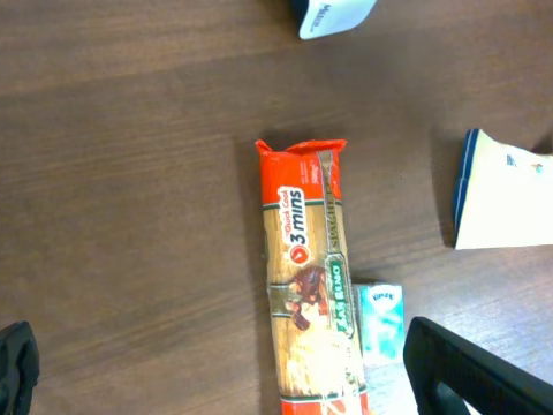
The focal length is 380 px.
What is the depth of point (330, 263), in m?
0.357
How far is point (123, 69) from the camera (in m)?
0.389
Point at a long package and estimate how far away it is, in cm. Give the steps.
Position in the image: (310, 289)
Edge pixels: (267, 281), (349, 274)
Size in pixels = sqrt((349 - 267)**2 + (281 - 274)**2) = 82 px
True size ~ 7.9 cm
Distance from the camera = focal length * true size / size in pixels = 380 * 7.9 / 82 = 36.6 cm
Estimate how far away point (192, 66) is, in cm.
40.4
